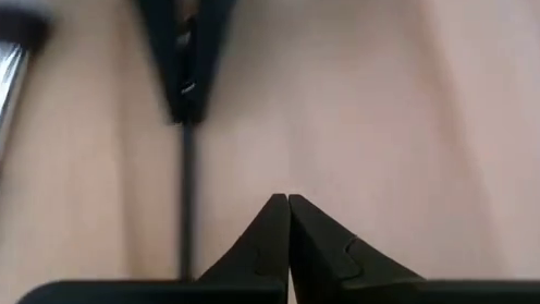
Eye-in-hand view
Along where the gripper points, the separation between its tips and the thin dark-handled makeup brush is 50 millimetres.
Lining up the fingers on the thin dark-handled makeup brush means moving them 104 millimetres to the left and 58 millimetres up.
